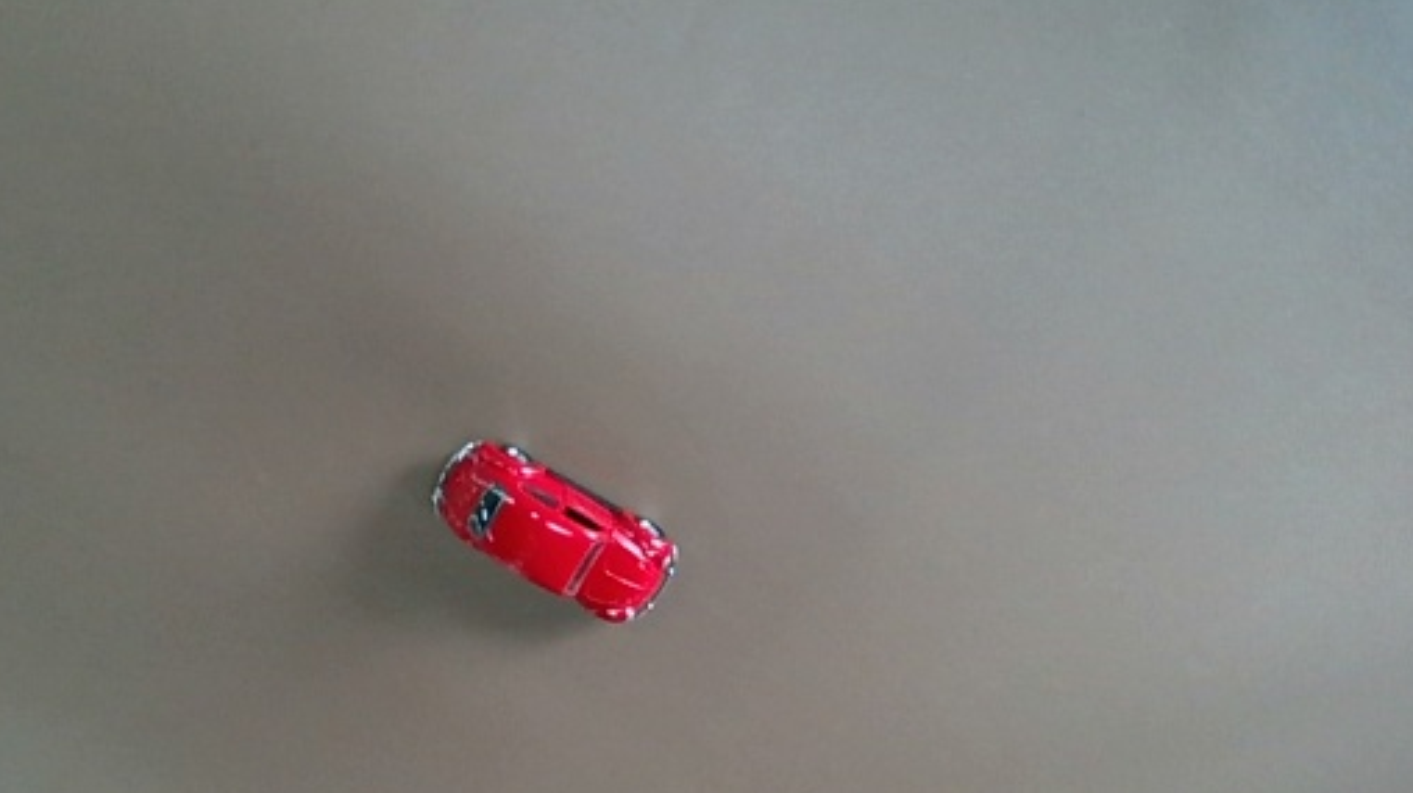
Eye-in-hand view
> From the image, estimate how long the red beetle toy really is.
Approximately 10.9 cm.
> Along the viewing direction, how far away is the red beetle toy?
Depth: 45.7 cm.
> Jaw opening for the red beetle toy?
4.7 cm wide.
